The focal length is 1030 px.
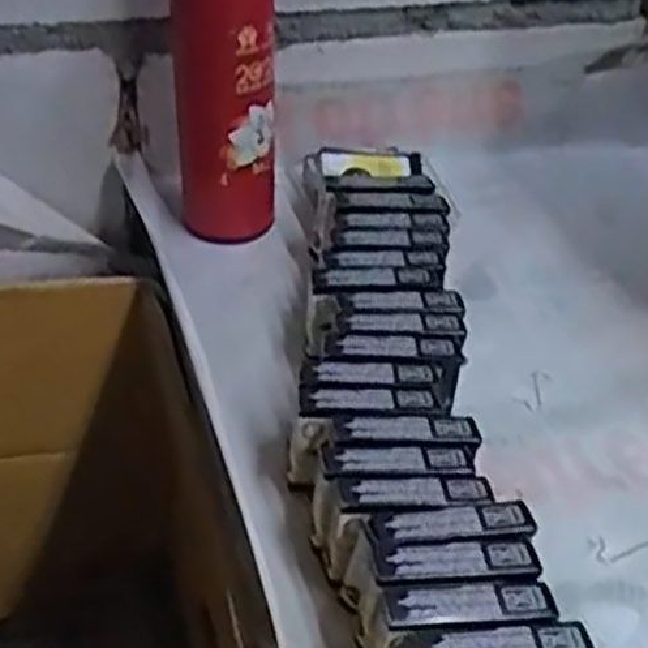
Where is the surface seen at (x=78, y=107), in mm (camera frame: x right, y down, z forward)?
(-176, -154, 755)

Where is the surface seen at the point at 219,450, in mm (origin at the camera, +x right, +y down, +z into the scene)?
(-56, 68, 554)

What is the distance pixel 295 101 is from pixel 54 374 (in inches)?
10.65

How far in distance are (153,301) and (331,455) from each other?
0.283 metres

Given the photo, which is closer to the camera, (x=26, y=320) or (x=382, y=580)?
(x=382, y=580)

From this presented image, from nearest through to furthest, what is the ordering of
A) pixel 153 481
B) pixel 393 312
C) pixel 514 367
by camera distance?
pixel 393 312 < pixel 514 367 < pixel 153 481

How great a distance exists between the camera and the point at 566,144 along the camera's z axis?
0.885 metres

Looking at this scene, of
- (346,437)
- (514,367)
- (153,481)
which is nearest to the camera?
(346,437)

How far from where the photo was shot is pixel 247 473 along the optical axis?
543mm

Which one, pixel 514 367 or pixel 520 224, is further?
pixel 520 224

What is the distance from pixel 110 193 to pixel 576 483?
431 mm

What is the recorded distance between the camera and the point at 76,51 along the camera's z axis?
735 mm

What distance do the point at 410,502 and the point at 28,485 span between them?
0.439 meters

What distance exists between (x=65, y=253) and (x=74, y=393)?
102 millimetres

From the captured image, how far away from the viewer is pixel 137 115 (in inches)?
30.79

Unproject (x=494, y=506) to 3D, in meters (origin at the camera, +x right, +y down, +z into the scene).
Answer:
(0.077, 0.083, 0.463)

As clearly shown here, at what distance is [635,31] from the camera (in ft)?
2.793

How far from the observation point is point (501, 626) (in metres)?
0.413

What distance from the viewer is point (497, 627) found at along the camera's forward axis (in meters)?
0.412

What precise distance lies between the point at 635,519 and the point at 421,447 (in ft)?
0.444

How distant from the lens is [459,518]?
1.490ft

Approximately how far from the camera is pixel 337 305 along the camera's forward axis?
590 mm

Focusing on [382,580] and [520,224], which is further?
[520,224]
